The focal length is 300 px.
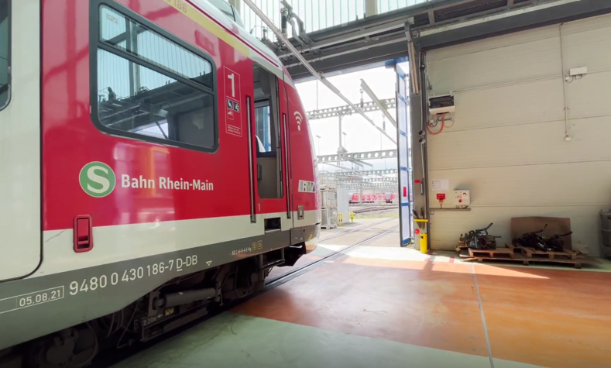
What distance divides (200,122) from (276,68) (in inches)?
61.8

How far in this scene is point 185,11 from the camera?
2400 millimetres

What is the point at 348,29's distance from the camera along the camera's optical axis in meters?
7.21

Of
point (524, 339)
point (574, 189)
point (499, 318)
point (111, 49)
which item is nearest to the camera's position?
point (111, 49)

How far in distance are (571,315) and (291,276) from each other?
3.65m

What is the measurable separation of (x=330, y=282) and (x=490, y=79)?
6110 mm

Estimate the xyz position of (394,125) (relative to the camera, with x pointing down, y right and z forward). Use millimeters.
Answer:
(-2411, 3649, 12438)

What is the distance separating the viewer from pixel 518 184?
22.4 ft

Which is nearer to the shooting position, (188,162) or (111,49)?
(111,49)

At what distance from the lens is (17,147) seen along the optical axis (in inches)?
53.5

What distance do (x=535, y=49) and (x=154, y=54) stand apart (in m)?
8.12

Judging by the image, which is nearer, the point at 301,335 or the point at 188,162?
the point at 188,162

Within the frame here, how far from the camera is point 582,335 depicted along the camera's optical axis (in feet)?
9.40

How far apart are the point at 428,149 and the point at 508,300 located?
4.50 meters

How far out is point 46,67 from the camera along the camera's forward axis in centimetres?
150

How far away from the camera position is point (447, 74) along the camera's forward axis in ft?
24.8

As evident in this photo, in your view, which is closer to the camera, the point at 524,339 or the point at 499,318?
the point at 524,339

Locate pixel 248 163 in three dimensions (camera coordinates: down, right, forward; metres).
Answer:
(-0.20, -0.53, 2.85)

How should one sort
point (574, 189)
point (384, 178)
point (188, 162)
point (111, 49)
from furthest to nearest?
point (384, 178) → point (574, 189) → point (188, 162) → point (111, 49)

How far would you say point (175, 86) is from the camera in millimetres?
2297

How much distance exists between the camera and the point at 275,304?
3.80m

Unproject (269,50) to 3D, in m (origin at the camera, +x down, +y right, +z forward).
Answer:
(-1.60, -0.44, 3.65)

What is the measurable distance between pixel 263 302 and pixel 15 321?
9.20 ft
